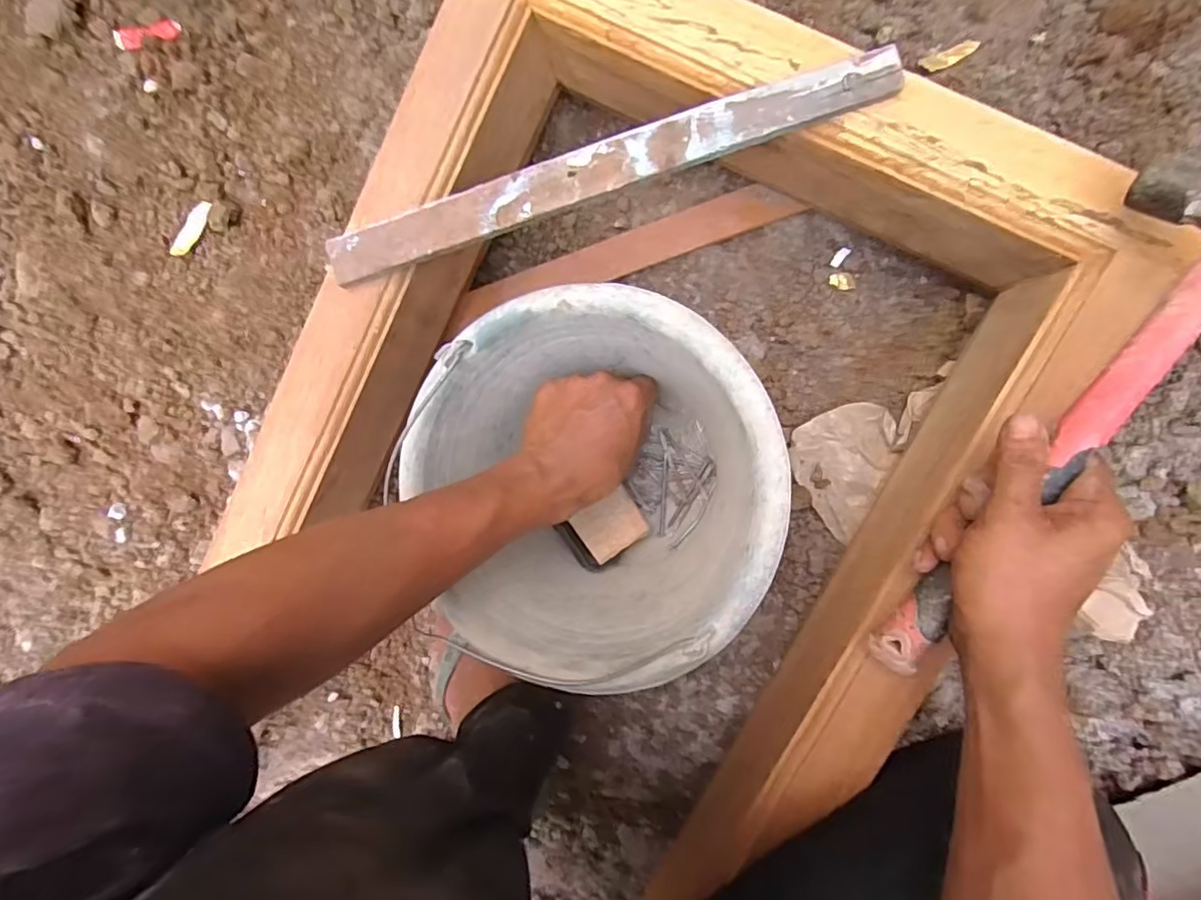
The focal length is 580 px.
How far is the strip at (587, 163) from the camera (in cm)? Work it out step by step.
Endpoints: (328, 263), (901, 63)
Real size ≈ 39.8 cm
Size in pixels = √((901 - 328)² + (263 - 63)²) = 607 px
Depth = focal length × real size / size in pixels = 580 × 39.8 / 607 = 38.0 cm
